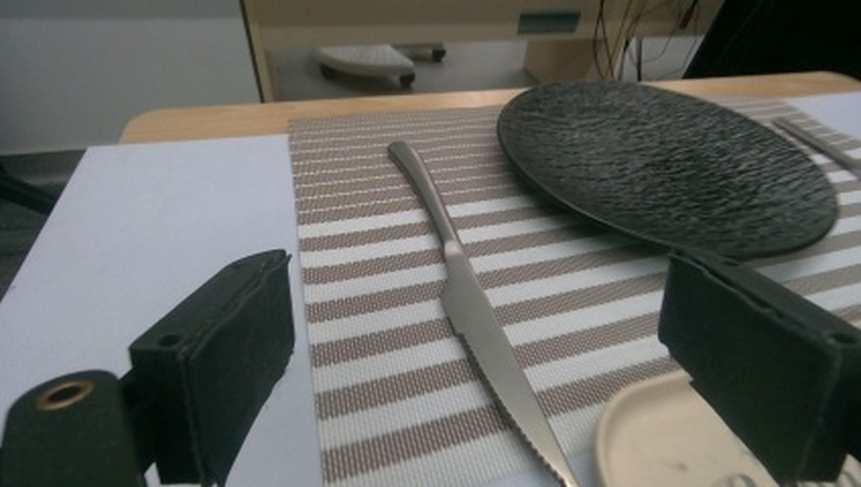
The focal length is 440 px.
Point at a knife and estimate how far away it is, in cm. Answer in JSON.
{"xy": [461, 295], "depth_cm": 20.9}
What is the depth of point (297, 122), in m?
0.333
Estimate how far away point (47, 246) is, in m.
0.217
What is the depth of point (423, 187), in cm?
26.6
